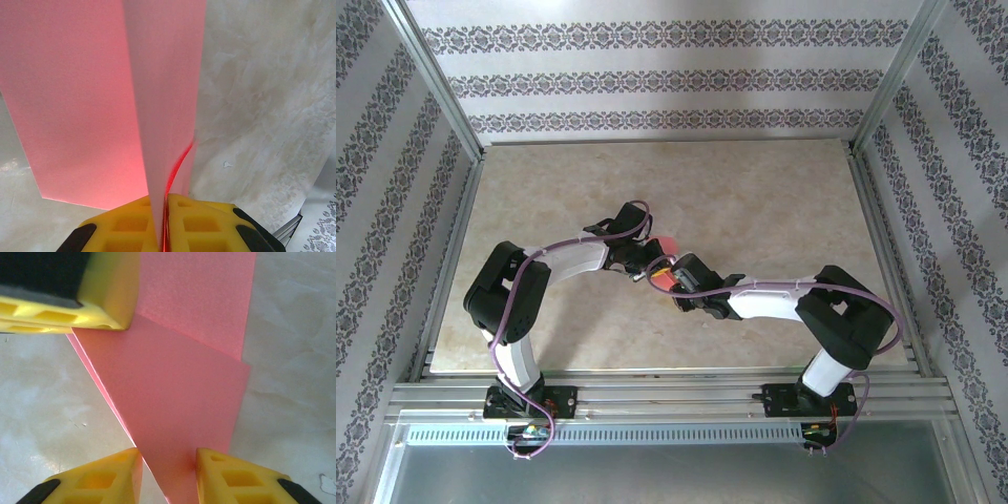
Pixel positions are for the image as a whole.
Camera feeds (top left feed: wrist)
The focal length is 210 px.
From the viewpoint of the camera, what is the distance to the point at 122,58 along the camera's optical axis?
0.302 ft

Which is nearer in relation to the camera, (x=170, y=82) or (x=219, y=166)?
(x=170, y=82)

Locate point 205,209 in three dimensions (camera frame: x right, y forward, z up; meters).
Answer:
(0.014, 0.073, -0.029)

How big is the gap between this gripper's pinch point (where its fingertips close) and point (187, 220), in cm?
2.6

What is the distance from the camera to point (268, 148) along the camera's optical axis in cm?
24.3

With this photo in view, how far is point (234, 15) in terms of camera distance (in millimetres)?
128

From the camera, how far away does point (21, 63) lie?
7.4 cm

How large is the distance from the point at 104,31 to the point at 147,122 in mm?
50

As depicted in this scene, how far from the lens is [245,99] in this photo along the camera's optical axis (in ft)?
0.566

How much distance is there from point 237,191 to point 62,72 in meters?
0.224

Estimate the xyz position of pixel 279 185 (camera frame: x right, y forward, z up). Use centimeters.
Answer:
(18.9, 33.5, -9.5)

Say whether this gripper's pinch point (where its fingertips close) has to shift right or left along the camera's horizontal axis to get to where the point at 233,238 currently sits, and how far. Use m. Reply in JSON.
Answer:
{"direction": "right", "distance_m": 0.018}

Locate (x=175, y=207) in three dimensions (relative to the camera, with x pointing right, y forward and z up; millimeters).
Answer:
(4, 75, -29)

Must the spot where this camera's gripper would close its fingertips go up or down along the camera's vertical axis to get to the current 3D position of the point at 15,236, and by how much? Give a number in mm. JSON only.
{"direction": "down", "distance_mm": 19}

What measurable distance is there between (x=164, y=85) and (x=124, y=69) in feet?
0.087

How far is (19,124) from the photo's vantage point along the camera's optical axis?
82 millimetres

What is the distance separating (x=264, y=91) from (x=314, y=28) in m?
0.083

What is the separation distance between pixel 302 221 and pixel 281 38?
2.073 ft

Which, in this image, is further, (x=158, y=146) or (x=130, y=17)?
(x=158, y=146)

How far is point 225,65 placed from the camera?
0.463 feet

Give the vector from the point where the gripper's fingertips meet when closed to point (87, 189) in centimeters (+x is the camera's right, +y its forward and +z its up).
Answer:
(-4.2, 1.7, 0.1)

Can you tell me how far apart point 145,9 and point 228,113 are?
0.104 m

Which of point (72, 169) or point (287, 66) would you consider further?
point (287, 66)

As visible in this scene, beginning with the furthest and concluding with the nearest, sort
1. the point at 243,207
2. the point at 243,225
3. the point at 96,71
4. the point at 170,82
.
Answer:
the point at 243,207, the point at 170,82, the point at 96,71, the point at 243,225

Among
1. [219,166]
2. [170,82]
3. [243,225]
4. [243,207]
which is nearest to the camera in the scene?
[243,225]

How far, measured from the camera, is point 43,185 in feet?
0.320

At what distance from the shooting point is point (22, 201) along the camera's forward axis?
95 millimetres
